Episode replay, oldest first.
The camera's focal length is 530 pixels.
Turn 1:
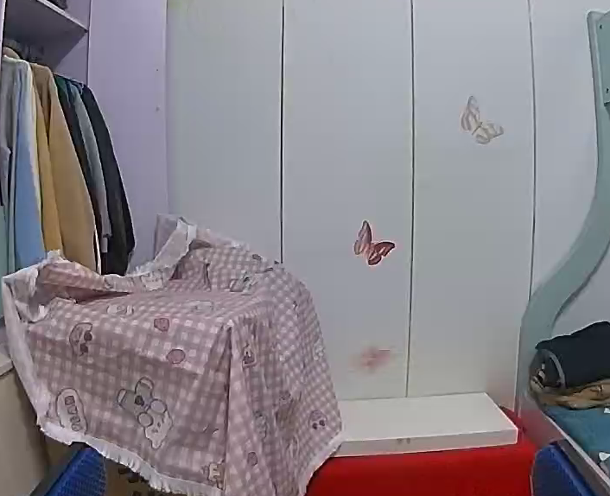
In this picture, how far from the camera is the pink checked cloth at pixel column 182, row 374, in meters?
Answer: 0.88 m
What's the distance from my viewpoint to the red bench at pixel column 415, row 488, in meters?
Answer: 1.34 m
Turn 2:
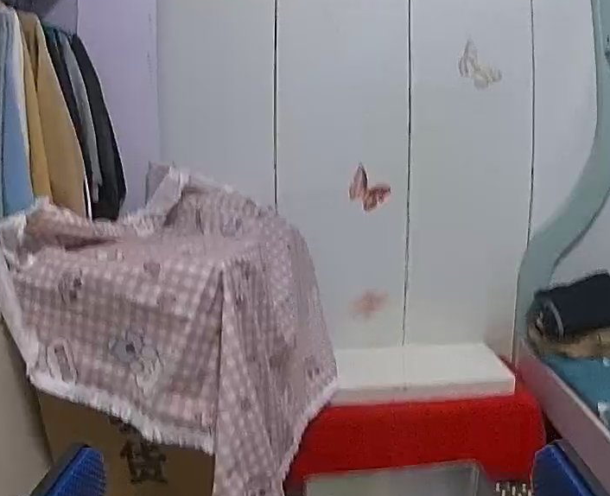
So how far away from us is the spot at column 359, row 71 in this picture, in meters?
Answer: 1.56 m
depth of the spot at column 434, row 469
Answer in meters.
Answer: 0.39 m
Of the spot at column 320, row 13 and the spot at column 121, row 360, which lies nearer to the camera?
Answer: the spot at column 121, row 360
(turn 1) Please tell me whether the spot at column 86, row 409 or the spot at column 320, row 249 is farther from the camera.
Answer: the spot at column 320, row 249
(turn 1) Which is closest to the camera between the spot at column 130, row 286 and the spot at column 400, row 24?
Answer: the spot at column 130, row 286
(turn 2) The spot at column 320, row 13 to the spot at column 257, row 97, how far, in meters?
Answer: 0.32 m
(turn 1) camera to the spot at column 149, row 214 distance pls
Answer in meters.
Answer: 1.58 m
